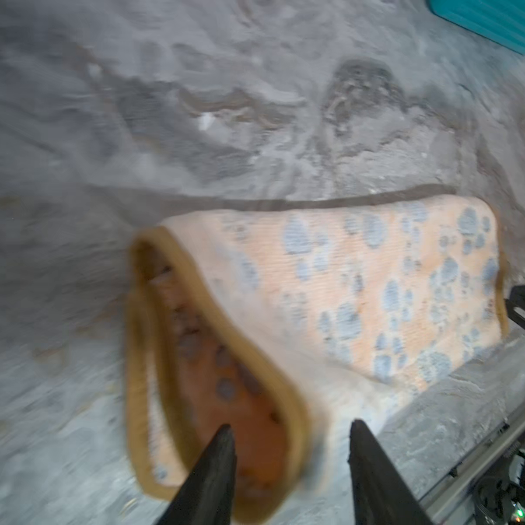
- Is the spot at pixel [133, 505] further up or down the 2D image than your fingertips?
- Down.
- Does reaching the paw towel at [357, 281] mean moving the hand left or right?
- Right.
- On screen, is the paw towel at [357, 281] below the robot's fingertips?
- No.
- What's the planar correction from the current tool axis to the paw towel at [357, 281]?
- Right by 5.3 cm, then down by 2.2 cm.
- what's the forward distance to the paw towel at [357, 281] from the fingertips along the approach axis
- 13.7 cm.
